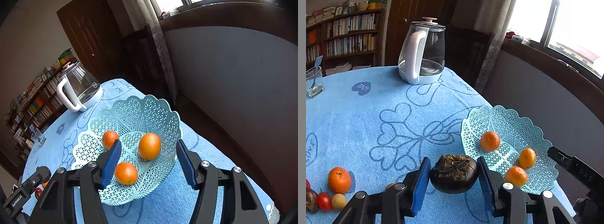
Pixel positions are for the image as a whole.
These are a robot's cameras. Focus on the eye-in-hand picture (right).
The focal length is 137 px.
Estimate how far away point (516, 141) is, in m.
0.298
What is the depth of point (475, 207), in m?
0.177
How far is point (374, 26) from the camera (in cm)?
105.1
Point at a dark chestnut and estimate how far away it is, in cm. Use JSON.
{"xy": [454, 174], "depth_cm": 9.7}
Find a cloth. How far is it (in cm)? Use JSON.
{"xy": [366, 116], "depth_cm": 24.9}
